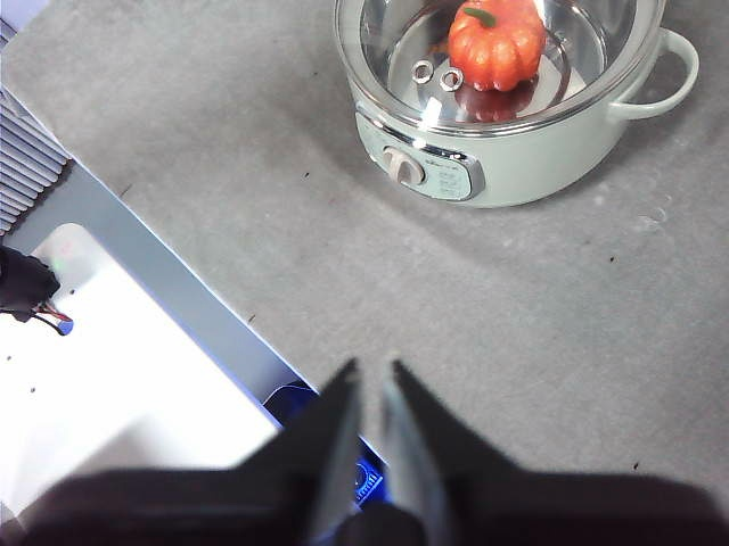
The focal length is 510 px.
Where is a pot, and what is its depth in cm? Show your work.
Position in the image: (459, 147)
Endpoints: (354, 104), (678, 104)
Apparent size = 678 - 354 = 324 px
Actual size ≈ 22.7 cm
Depth = focal length * actual size / apparent size = 510 * 22.7 / 324 = 35.7 cm
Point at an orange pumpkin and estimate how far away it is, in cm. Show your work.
Position in the image: (497, 36)
Endpoints: (449, 45), (543, 45)
Apparent size = 543 - 449 = 94 px
Actual size ≈ 7.5 cm
Depth = focal length * actual size / apparent size = 510 * 7.5 / 94 = 40.7 cm
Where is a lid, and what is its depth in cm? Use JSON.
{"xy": [393, 40], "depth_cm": 48.7}
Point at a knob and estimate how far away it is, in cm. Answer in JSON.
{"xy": [403, 170], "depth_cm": 41.0}
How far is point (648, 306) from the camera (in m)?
0.422
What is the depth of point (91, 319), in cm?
57.2
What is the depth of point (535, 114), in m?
0.347
